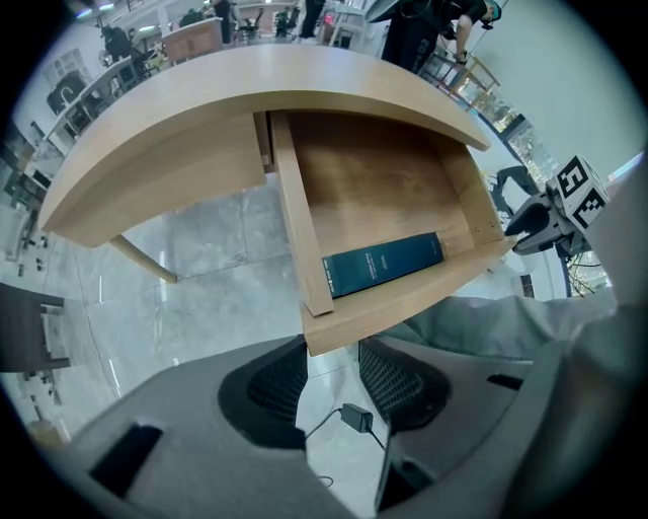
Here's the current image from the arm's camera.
1. Which is the far one, the surface at [259, 338] or the surface at [230, 231]?
the surface at [230, 231]
2. From this vantage point, how far off is the surface at [250, 330] (cm)?
approximately 40.8 centimeters
3. Is the surface at [222, 298] or is the surface at [263, 229] the farther one from the camera?
the surface at [263, 229]
